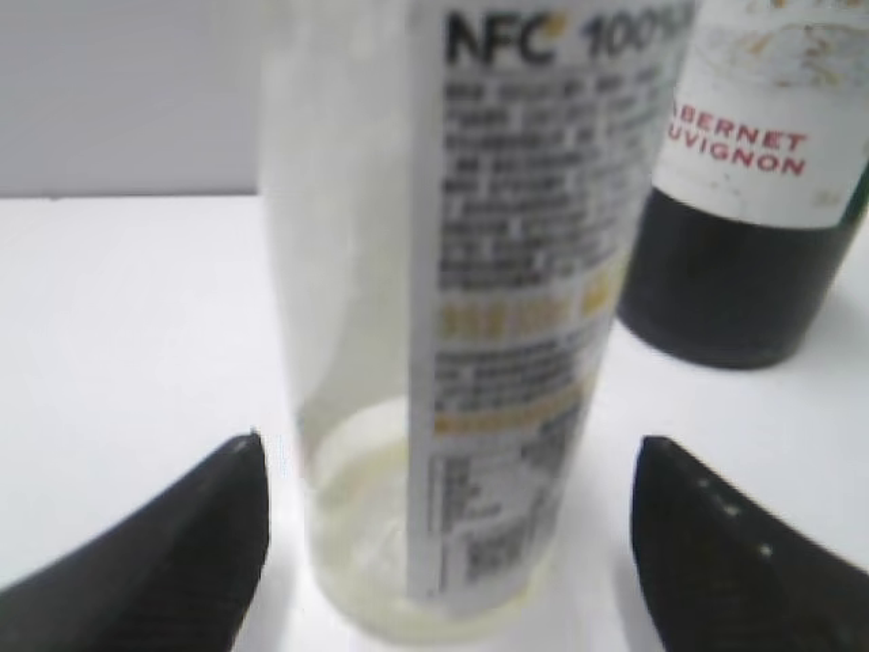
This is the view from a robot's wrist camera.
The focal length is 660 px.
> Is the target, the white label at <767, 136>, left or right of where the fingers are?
right
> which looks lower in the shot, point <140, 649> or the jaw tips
point <140, 649>
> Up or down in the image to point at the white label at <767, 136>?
up
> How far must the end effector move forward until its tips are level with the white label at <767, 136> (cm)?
5.6
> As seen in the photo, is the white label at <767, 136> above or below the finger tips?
above
